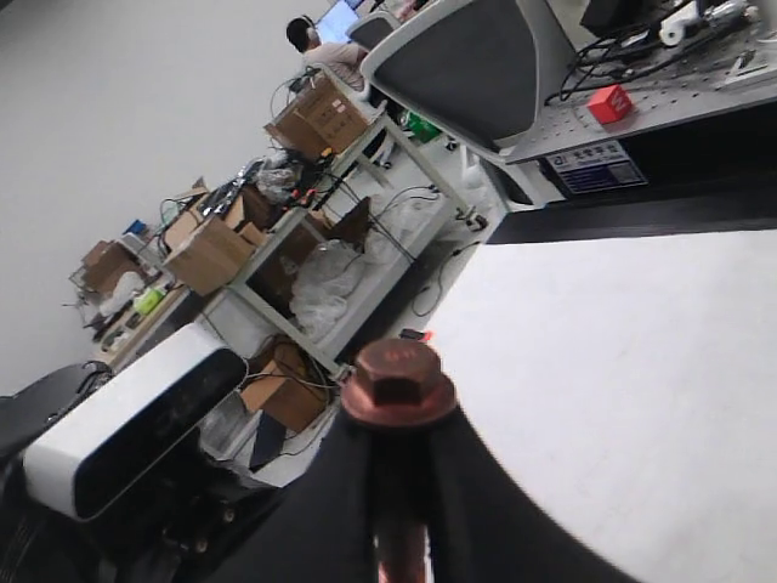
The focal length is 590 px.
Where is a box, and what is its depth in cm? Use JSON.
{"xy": [209, 260], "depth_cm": 244.7}
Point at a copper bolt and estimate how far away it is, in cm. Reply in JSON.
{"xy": [397, 388], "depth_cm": 9.9}
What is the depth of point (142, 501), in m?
0.236
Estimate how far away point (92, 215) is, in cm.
345.3
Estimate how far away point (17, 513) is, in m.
0.207
